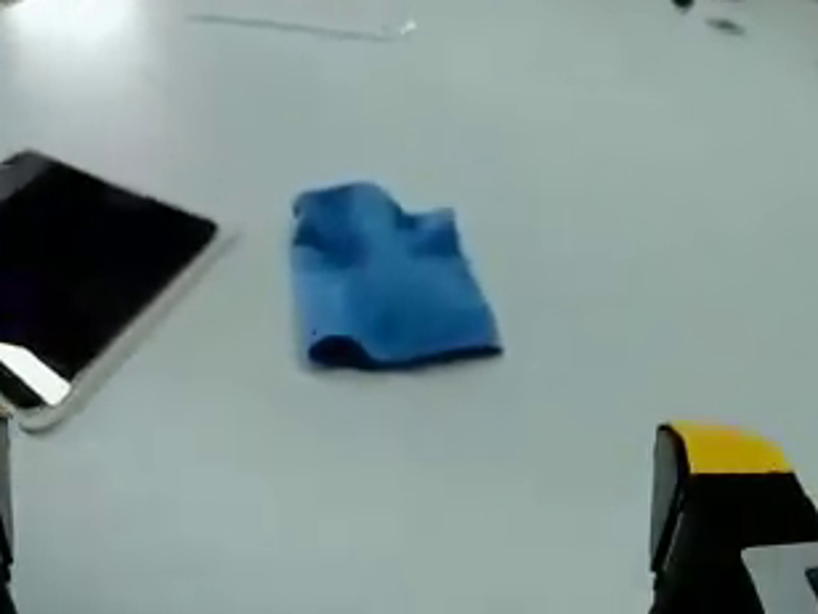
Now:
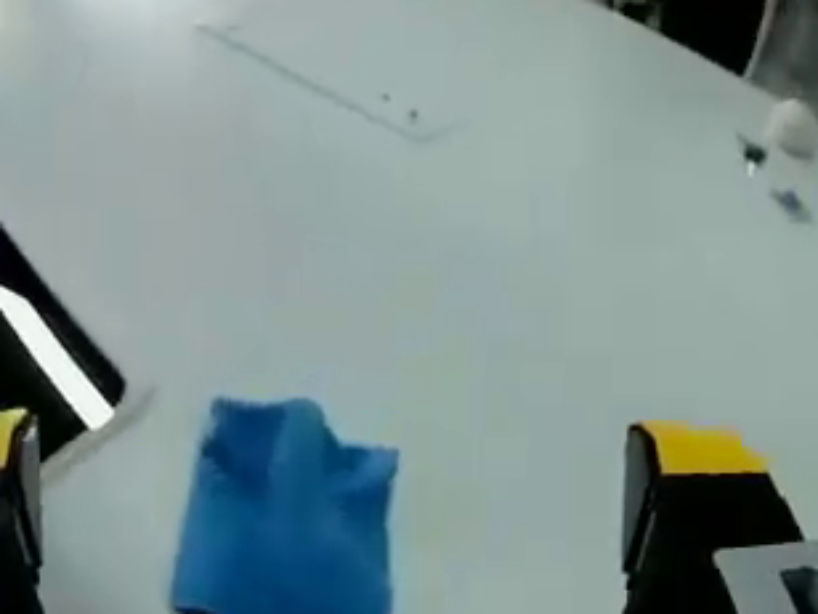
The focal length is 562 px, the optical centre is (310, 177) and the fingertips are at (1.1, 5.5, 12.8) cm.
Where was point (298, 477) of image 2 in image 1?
[380, 236]
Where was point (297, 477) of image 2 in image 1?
[379, 237]
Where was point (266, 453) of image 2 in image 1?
[348, 227]
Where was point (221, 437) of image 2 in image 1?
[309, 223]
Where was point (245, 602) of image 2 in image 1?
[369, 326]
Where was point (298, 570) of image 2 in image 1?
[404, 296]
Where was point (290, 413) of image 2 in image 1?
[358, 193]
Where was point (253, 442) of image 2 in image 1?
[336, 221]
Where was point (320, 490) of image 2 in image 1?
[399, 243]
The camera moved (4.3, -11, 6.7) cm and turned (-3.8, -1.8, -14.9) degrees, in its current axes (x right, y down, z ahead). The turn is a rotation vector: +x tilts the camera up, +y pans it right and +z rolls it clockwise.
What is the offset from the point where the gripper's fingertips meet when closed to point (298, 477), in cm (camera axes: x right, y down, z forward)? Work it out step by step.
In image 1: (380, 236)
Lens distortion: too large to triangulate
Depth by eye ≈ 21.5 cm
Right of the camera ≈ -0.5 cm
Down from the camera ≈ 12.8 cm
Offset = (right, down, depth) - fingertips = (-0.5, 12.8, 21.5) - (1.1, 5.5, 12.8) = (-1.6, 7.3, 8.7) cm
Between the fingers? no
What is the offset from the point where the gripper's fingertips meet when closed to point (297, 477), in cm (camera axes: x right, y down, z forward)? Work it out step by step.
In image 1: (379, 237)
Lens distortion: too large to triangulate
Depth by eye ≈ 21.5 cm
Right of the camera ≈ -0.5 cm
Down from the camera ≈ 12.8 cm
Offset = (right, down, depth) - fingertips = (-0.5, 12.8, 21.5) - (1.1, 5.5, 12.8) = (-1.6, 7.3, 8.7) cm
Between the fingers? no
